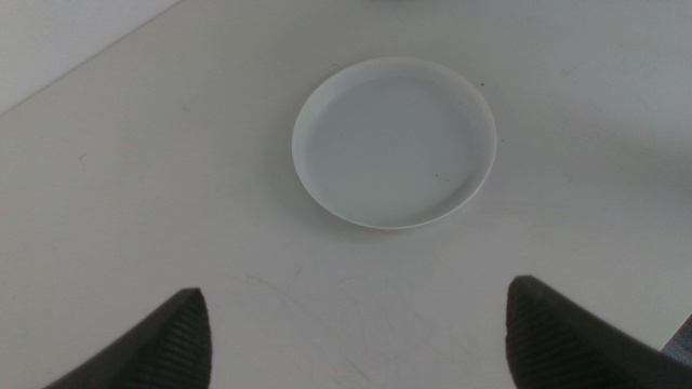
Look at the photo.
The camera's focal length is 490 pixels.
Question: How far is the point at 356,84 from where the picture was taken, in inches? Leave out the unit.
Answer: 20.5

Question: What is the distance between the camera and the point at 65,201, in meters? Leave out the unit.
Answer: 0.490

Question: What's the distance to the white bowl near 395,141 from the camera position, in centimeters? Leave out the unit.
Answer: 47.7

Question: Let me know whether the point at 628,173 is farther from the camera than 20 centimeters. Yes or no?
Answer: yes

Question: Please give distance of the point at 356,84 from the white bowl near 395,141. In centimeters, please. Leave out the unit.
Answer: 8.7

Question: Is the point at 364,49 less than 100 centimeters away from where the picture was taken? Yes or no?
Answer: yes

